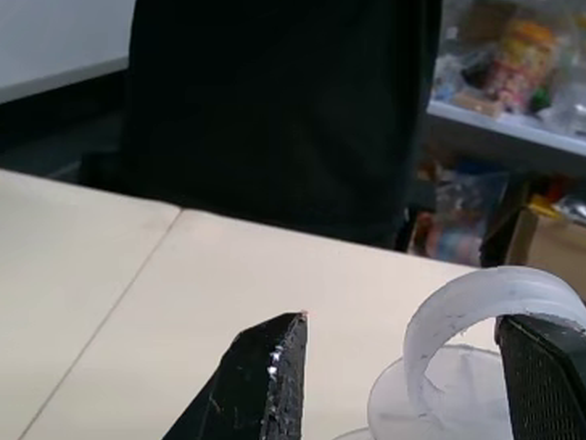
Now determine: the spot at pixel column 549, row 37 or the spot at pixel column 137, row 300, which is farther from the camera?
I think the spot at pixel column 549, row 37.
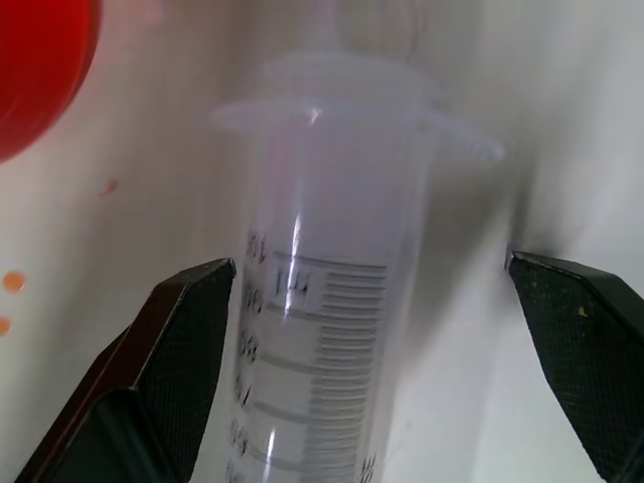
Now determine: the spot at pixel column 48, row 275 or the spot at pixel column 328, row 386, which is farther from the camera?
I think the spot at pixel column 48, row 275.
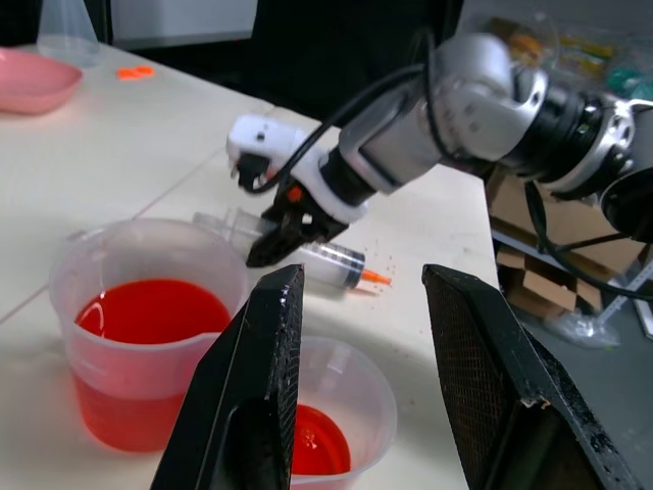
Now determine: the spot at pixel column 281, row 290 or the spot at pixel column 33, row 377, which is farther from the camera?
I think the spot at pixel column 33, row 377.
